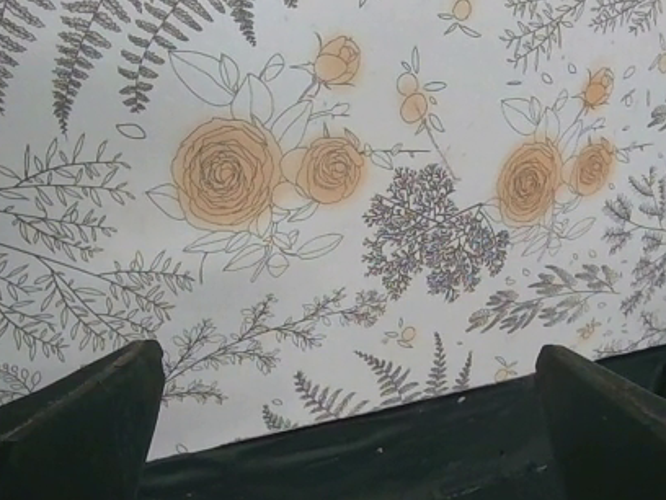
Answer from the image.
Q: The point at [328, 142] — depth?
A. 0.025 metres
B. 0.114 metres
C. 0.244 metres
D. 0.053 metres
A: C.
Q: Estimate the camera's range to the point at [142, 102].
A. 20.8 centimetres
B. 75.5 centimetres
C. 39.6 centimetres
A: A.
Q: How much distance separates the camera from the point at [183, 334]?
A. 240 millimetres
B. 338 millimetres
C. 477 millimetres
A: A.
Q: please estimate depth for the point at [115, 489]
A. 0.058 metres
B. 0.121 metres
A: B.
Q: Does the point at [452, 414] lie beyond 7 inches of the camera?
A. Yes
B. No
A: A.
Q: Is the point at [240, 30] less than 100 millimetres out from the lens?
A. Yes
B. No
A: B.
